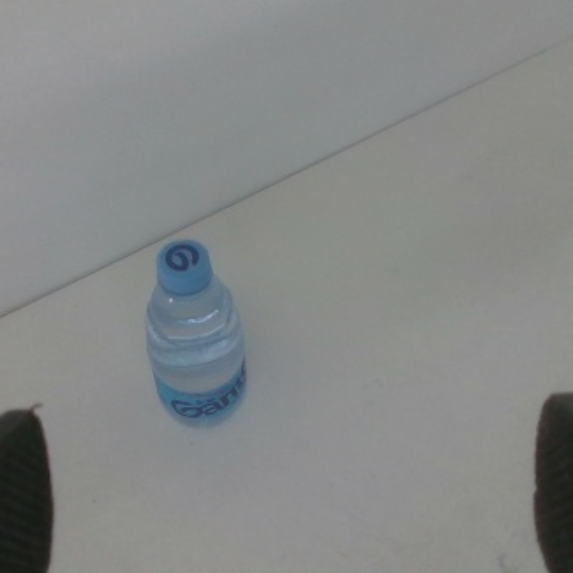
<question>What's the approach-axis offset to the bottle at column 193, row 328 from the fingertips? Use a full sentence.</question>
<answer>Ignoring sideways offset, the bottle at column 193, row 328 is ahead of the fingertips along the gripper's pointing direction by 339 mm.</answer>
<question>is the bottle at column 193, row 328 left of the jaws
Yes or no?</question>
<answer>yes</answer>
